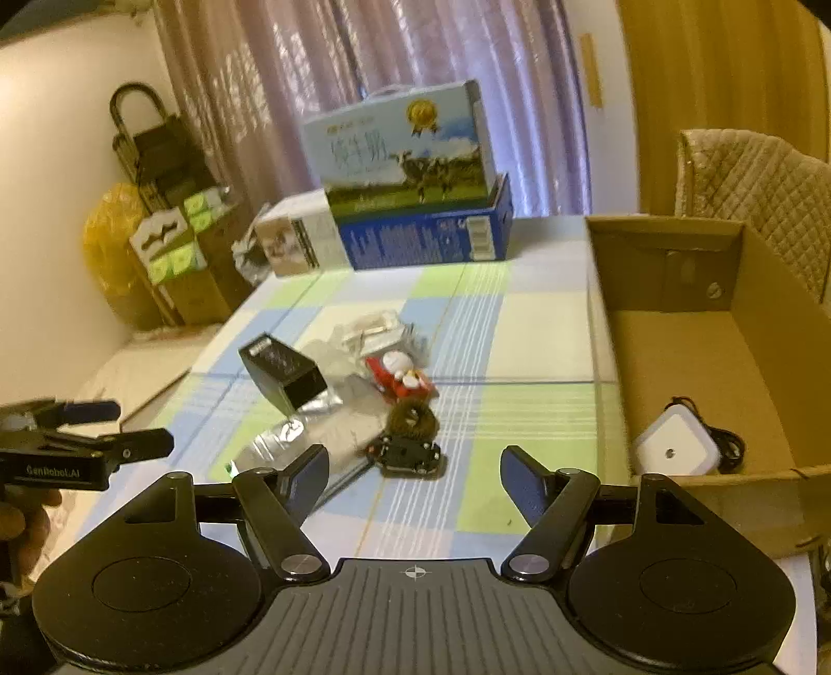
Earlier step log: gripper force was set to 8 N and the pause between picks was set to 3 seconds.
Before I pick it up, is the brown scrunchie @ (413,418) wider than 2cm? -> yes
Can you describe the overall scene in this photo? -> A black gripper reaches over a table with a plaid cloth in pale blue, green and white. Small items and clear plastic packaging lie in the middle, an open cardboard box stands on the right, and printed cartons are stacked at the back. Curtains hang behind the table, and a second gripper is visible on the left.
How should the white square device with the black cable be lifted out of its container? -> Grip the white body, not the cable.
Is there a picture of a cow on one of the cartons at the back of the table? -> Yes, a cow is pictured on the upper carton.
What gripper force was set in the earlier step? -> 8 N
How far from the camera would you say the small black gadget @ (410,454) is (centimetres)? -> 34.4cm
